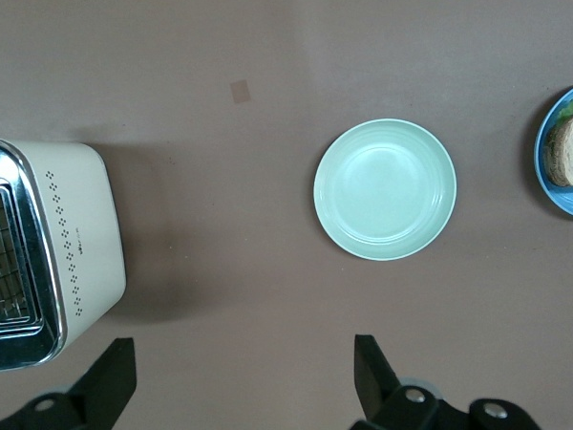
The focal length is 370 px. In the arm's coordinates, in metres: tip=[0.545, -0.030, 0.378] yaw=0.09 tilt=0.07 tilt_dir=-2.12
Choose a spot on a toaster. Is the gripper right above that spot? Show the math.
Toaster: pixel (43, 269)
Where the gripper would land: (274, 209)
Offset right in the image ≈ -0.236 m
Offset up in the image ≈ -0.033 m
Image right, in the arm's axes = (cos(yaw), sin(yaw)) = (cos(0.09), sin(0.09)) = (0.996, 0.090)
Image up, in the arm's axes = (-sin(yaw), cos(yaw)) = (-0.090, 0.996)
Move = offset right × image right + offset up × image up = -0.236 × (0.996, 0.090) + (-0.033) × (-0.090, 0.996) = (-0.232, -0.054) m
New position = tip + move = (0.545, -0.030) + (-0.232, -0.054) = (0.313, -0.084) m
Length of the move = √((-0.232)² + (-0.054)²) = 0.238 m
Lined up (within 0.02 m)? 0.238 ≥ 0.02, so no
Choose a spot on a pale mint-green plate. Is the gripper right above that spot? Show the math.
Pale mint-green plate: pixel (385, 182)
Where the gripper would land: (274, 209)
Offset right in the image ≈ 0.160 m
Offset up in the image ≈ 0.039 m
Image right, in the arm's axes = (cos(yaw), sin(yaw)) = (cos(0.09), sin(0.09)) = (0.996, 0.090)
Image up, in the arm's axes = (-sin(yaw), cos(yaw)) = (-0.090, 0.996)
Move = offset right × image right + offset up × image up = 0.160 × (0.996, 0.090) + 0.039 × (-0.090, 0.996) = (0.156, 0.053) m
New position = tip + move = (0.545, -0.030) + (0.156, 0.053) = (0.701, 0.023) m
Length of the move = √(0.156² + 0.053²) = 0.165 m
Lined up (within 0.02 m)? 0.165 ≥ 0.02, so no
